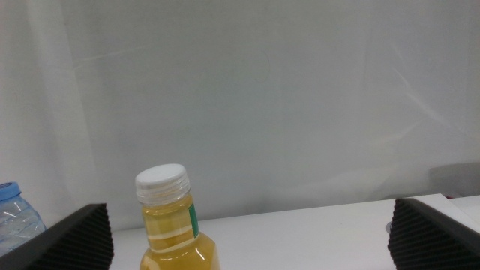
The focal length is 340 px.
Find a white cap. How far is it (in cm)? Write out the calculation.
Position in the image: (162, 183)
Edge pixels: (136, 190), (187, 179)
Apparent size = √((187 - 136)² + (190 - 179)²) = 52 px
Real size ≈ 3.7 cm
Depth = focal length · real size / apparent size = 340 · 3.7 / 52 = 24.2 cm
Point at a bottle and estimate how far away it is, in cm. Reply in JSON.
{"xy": [182, 250], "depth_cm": 24.8}
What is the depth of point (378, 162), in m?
0.596
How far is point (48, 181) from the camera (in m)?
0.590
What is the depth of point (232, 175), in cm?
59.3
